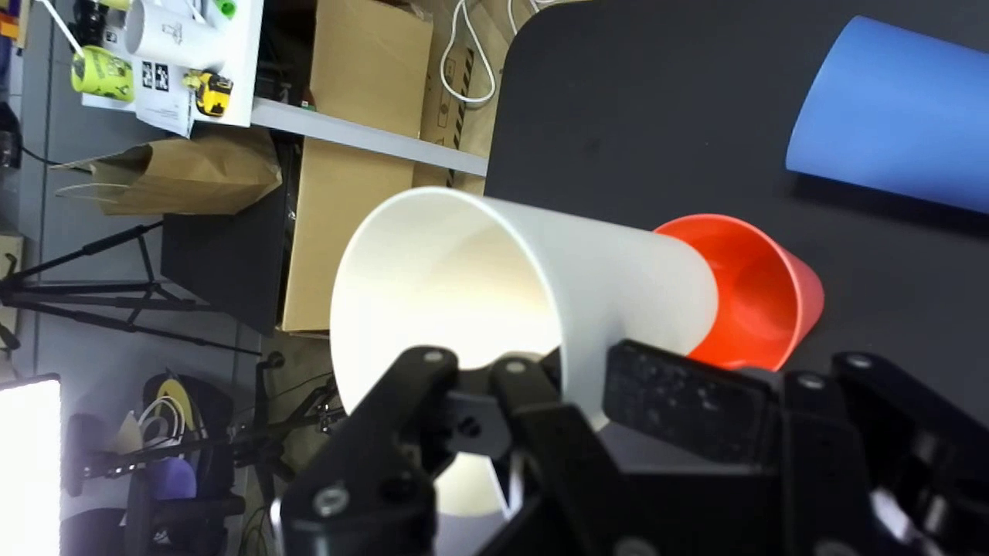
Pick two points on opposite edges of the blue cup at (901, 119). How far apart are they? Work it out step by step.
True span ≈ 8.1 cm
Opposite edges: (885, 191), (920, 34)
Span in pixels = √((920 - 885)² + (191 - 34)²) = 161 px
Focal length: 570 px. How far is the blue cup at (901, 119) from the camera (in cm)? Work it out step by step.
Depth = focal length · true span / span in pixels = 570 · 8.1 / 161 = 28.7 cm
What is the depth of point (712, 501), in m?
0.088
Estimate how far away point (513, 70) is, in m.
0.537
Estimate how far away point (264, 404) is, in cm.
216.2
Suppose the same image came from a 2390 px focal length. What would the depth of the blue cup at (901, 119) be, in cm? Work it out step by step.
Depth = focal length · true span / span in pixels = 2390 · 8.1 / 161 = 120.2 cm
